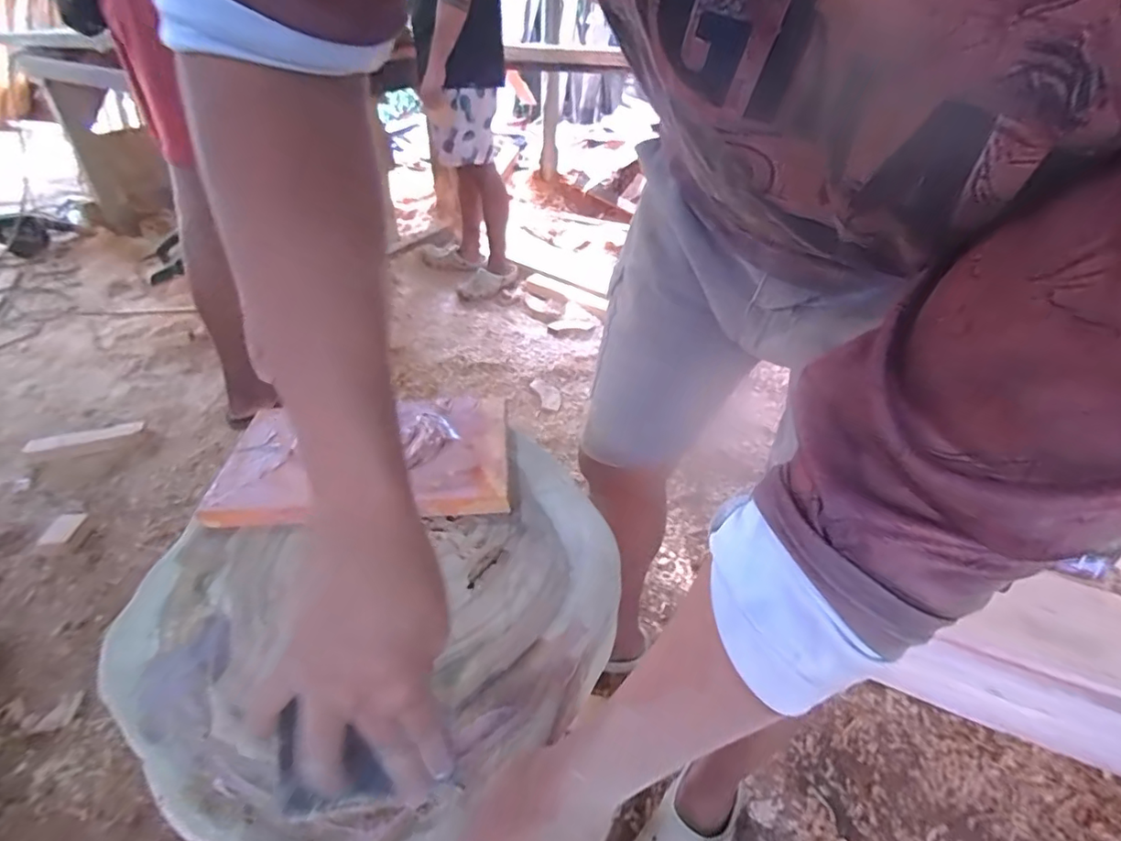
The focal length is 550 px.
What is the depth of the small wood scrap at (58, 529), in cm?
112.7
